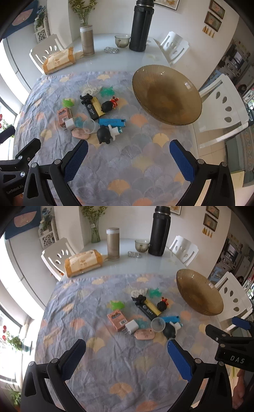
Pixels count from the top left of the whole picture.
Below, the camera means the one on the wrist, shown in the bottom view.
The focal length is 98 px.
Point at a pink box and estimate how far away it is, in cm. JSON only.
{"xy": [116, 319], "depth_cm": 27.8}
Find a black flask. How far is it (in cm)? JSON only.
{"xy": [160, 233], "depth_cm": 42.3}
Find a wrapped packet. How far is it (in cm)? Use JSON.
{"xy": [84, 261], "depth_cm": 39.4}
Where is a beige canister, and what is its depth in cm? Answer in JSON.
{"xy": [113, 244], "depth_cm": 41.9}
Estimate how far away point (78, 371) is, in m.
0.203
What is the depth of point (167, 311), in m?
0.322
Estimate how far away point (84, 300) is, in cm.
33.0
